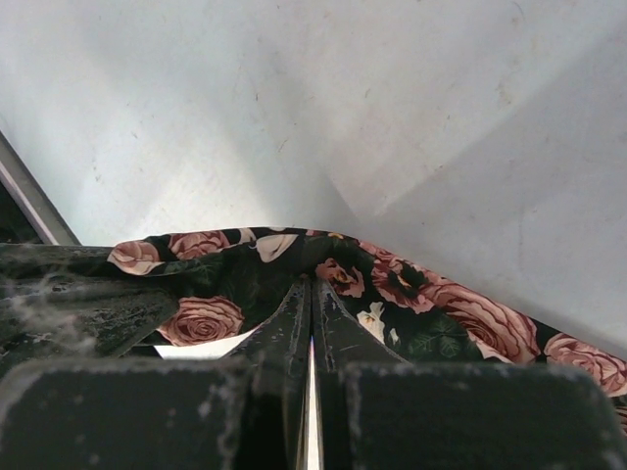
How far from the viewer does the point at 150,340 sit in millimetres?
118

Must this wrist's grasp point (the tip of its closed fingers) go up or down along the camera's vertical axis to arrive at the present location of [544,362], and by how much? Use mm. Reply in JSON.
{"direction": "down", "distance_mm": 19}

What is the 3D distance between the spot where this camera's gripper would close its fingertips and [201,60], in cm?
9.4

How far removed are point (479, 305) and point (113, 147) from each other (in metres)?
0.17

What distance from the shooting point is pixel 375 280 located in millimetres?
139

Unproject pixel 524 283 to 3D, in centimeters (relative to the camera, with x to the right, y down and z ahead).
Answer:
(6.3, 1.4, 12.5)

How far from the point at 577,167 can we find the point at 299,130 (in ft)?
0.28

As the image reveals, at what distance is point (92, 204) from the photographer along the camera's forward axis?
0.22m

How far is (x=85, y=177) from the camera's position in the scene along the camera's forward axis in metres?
0.21

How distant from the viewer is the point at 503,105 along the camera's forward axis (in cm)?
11.4

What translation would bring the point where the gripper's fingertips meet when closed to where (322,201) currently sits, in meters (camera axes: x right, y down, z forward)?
(0.004, -0.030, 0.001)

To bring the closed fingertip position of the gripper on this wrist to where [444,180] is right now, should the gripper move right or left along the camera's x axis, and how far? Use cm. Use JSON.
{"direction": "right", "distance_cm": 4.0}

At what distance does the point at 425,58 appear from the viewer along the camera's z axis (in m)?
0.12

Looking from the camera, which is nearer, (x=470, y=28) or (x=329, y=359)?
(x=329, y=359)

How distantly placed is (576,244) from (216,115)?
129 mm

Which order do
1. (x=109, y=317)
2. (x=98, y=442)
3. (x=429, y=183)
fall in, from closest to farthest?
(x=98, y=442) < (x=109, y=317) < (x=429, y=183)

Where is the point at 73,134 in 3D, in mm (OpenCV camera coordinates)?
(-119, -50, 208)

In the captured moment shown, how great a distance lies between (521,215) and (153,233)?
15.8 centimetres

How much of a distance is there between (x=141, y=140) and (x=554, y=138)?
160 mm

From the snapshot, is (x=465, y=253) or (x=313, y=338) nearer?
(x=313, y=338)

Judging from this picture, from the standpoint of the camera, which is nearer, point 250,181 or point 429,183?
point 429,183

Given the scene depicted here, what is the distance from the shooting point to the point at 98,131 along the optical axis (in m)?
0.20

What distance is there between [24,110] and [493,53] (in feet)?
0.76

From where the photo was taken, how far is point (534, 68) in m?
0.11

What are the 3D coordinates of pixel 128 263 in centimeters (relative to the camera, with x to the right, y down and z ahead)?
(-4.5, 0.7, 10.3)

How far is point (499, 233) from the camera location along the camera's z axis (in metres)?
0.12

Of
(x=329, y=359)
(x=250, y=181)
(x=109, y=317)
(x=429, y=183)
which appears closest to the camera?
(x=329, y=359)
